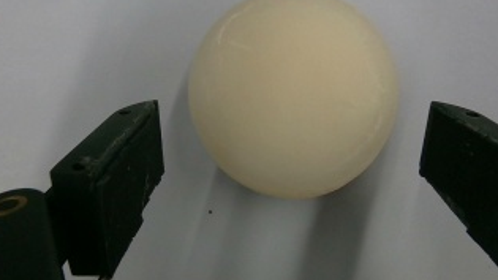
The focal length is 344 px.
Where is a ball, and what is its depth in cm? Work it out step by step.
Pixel: (293, 92)
Opposite edges: (219, 168), (367, 20)
Size in pixels = sqrt((367 - 219)^2 + (168 - 20)^2) = 209 px
Real size: about 6.4 cm
Distance = focal length * real size / size in pixels = 344 * 6.4 / 209 = 10.5 cm
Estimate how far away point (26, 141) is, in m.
0.137
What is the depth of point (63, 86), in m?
0.140
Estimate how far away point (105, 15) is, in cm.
14.5
